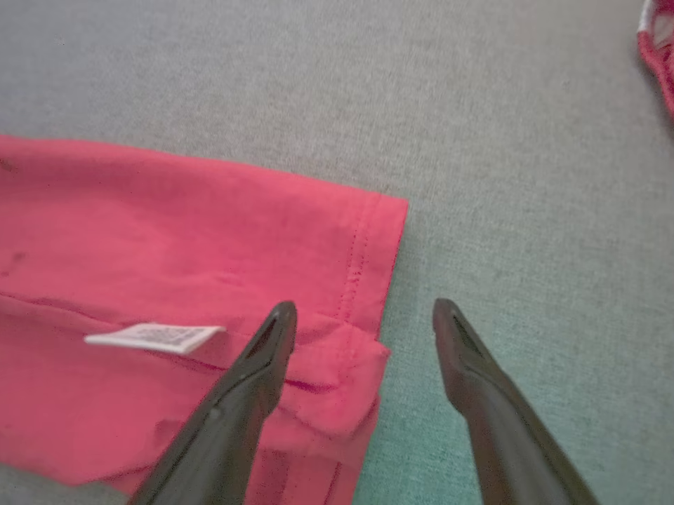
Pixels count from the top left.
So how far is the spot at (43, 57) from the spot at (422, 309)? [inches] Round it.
10 inches.
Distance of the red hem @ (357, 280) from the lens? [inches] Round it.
5 inches.
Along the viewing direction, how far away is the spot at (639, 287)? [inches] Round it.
5 inches.
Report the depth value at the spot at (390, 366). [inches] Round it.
5 inches.
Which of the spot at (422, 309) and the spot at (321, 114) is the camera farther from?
The spot at (321, 114).
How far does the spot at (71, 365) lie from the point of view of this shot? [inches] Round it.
5 inches.
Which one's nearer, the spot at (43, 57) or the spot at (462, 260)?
The spot at (462, 260).
